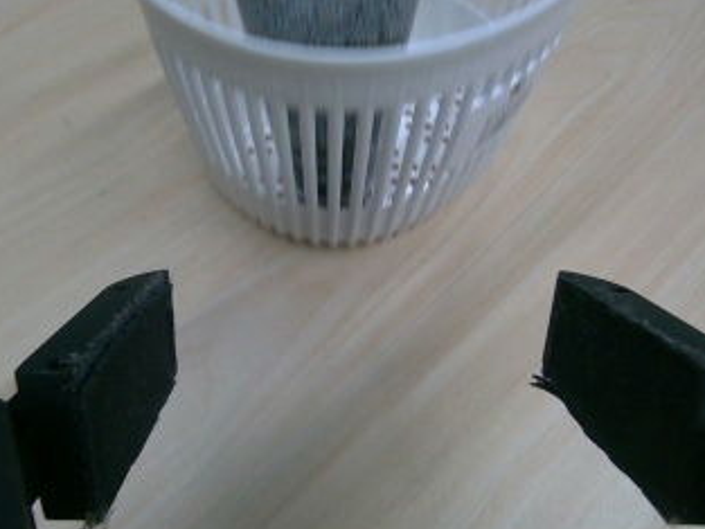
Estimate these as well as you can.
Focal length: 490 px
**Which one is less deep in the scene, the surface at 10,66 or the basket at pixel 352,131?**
That's the basket at pixel 352,131.

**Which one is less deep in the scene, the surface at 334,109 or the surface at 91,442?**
That's the surface at 91,442.

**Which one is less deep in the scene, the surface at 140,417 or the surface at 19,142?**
That's the surface at 140,417.

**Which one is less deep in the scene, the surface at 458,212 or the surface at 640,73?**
That's the surface at 458,212.

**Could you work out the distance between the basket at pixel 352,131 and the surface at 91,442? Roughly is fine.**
They're about 11 cm apart.

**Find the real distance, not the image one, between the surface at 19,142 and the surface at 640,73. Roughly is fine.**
roughly 32 cm

